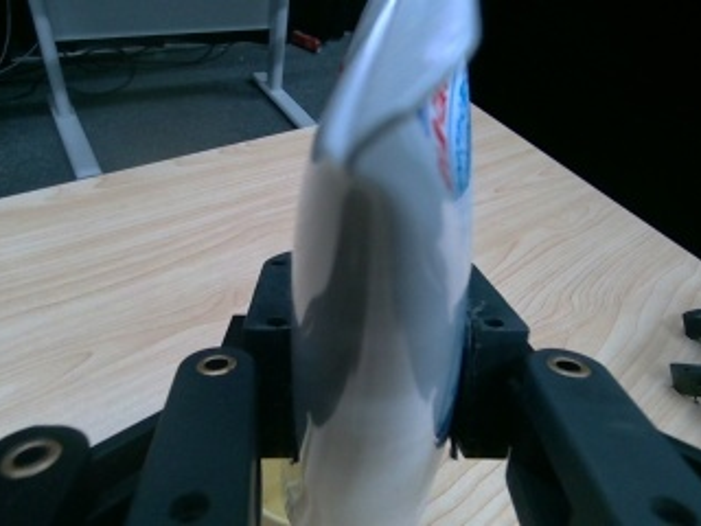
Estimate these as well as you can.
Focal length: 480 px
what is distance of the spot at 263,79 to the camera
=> 182.2 centimetres.
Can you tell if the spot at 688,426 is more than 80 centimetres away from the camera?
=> Nope.
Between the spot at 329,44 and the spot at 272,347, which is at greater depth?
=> The spot at 329,44.
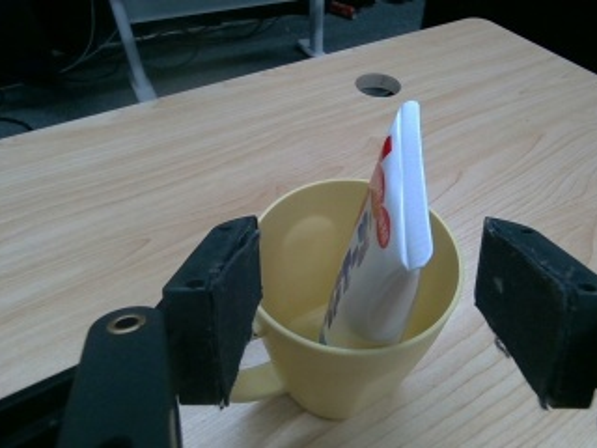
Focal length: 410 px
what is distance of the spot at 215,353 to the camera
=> 7.5 centimetres.
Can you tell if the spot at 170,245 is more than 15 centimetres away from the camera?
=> Yep.
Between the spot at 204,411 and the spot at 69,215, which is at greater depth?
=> The spot at 69,215.
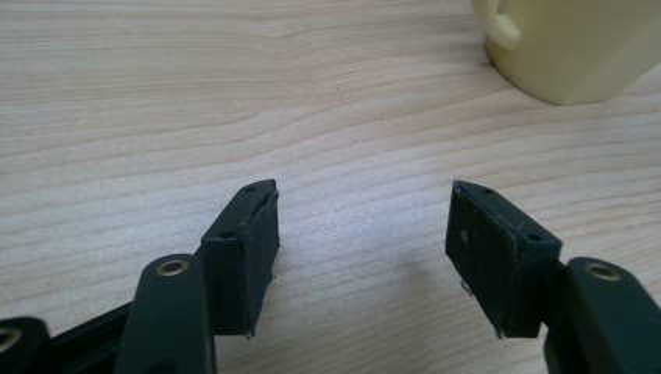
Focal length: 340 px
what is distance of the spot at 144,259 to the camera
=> 10.5 centimetres.
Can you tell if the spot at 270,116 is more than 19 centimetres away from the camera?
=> Nope.
